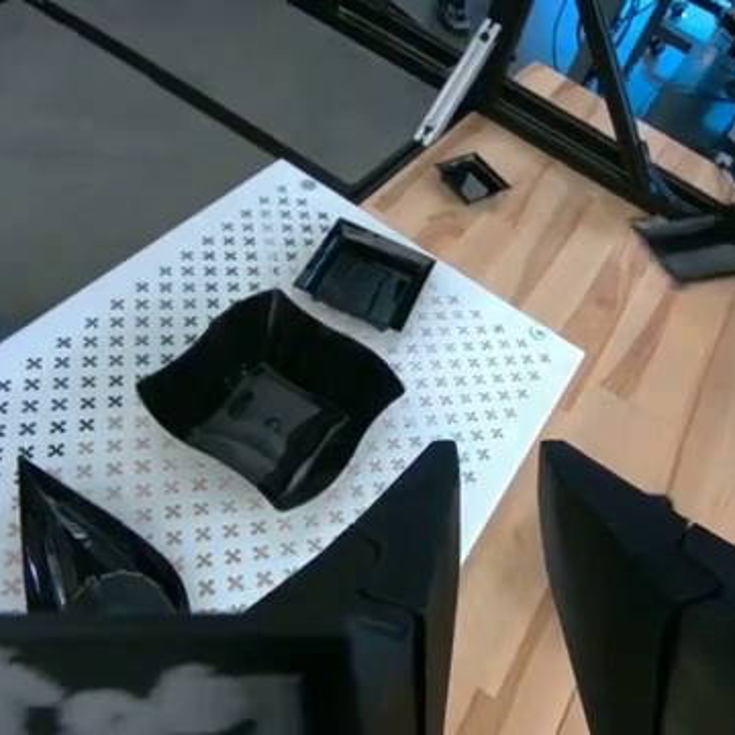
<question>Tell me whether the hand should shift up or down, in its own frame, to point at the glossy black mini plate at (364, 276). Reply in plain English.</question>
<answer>For pointing at the glossy black mini plate at (364, 276), the required vertical shift in the tool frame is down.</answer>
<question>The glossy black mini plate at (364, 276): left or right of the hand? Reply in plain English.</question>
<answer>Aligning the TCP with the glossy black mini plate at (364, 276) requires a shift to the left.</answer>
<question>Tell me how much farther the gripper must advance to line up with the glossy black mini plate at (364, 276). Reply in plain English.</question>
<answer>Along the gripper's pointing direction, the glossy black mini plate at (364, 276) lies ahead of the fingertips by 27.2 cm.</answer>
